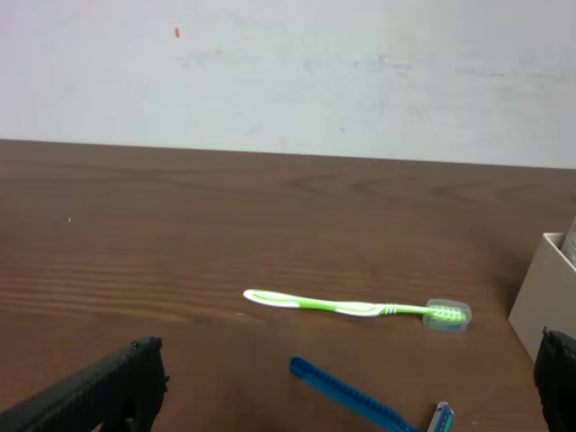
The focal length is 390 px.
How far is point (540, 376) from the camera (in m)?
0.081
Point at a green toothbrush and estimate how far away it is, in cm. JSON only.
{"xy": [448, 316], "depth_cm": 31.3}
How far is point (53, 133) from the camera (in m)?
0.587
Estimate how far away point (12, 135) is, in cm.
58.7
